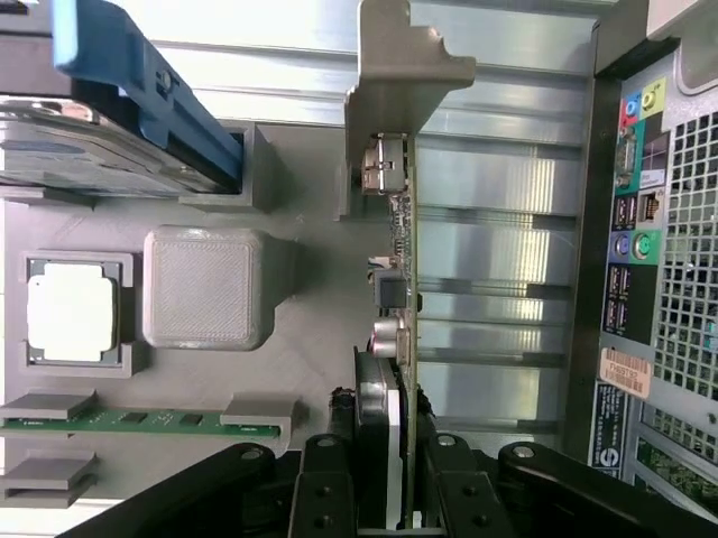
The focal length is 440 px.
the point at <318, 462> distance from viewpoint ... 0.096 m
depth to the point at <183, 419> ... 0.230 m
camera range to the point at <613, 346> ... 0.226 m
